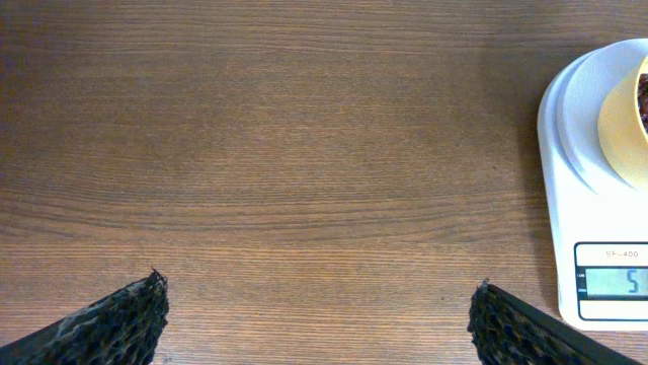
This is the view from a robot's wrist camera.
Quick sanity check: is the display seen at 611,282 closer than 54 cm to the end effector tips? yes
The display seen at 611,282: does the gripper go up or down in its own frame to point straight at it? down
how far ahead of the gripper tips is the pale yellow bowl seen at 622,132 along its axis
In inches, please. ~5.5 in
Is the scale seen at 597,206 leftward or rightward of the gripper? right
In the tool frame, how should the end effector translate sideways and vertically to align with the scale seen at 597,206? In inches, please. 8.0 in to the right, 2.0 in down
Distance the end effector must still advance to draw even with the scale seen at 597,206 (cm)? ~13.9 cm
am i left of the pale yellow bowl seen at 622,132 yes
